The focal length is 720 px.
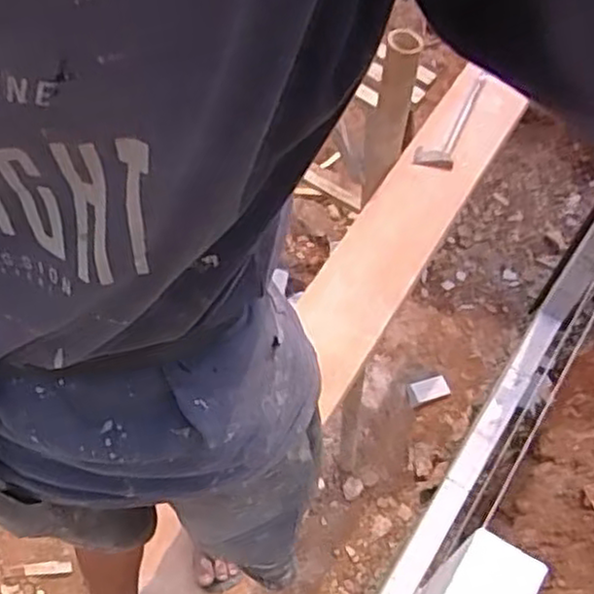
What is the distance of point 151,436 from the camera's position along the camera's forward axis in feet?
1.408

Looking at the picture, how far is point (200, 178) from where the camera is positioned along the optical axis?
252mm

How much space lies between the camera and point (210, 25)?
0.656 ft

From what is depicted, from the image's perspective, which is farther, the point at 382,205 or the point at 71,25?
the point at 382,205

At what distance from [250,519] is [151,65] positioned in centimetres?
55.1

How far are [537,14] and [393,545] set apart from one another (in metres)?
2.664

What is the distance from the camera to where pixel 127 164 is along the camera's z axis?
9.37 inches

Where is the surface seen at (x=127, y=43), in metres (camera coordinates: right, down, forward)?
(-0.046, -0.067, 0.198)

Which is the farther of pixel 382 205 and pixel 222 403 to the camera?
pixel 382 205

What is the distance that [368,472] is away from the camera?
113.19 inches

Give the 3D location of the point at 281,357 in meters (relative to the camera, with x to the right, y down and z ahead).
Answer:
(-0.012, 0.042, 0.484)

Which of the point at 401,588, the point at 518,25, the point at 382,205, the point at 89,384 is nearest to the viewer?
the point at 518,25

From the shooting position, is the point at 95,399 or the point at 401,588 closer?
the point at 95,399

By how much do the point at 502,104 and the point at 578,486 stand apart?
4.959 ft

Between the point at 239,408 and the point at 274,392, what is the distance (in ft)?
0.141

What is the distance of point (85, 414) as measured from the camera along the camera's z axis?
41.8 cm

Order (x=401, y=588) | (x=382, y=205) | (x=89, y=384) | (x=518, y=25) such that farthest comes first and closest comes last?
(x=401, y=588), (x=382, y=205), (x=89, y=384), (x=518, y=25)

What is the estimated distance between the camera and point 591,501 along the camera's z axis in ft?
8.239

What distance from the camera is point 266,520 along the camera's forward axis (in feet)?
2.319

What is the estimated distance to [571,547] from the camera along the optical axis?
247.6 centimetres

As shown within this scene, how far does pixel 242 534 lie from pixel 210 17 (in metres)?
0.596

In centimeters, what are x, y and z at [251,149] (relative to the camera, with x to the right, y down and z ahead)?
(-1.6, -4.9, 25.1)
